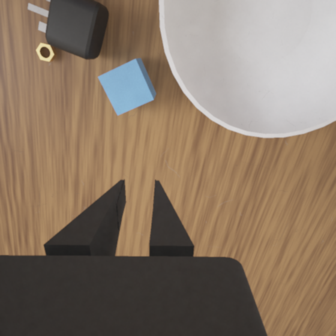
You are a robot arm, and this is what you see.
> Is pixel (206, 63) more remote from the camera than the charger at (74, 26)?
yep
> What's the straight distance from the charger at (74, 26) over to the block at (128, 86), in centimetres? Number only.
5.3
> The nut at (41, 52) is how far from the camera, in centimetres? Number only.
21.5
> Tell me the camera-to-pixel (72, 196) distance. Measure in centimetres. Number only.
27.7
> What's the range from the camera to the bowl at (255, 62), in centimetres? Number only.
21.4
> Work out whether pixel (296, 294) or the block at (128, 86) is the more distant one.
pixel (296, 294)
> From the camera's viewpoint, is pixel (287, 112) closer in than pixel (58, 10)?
nope
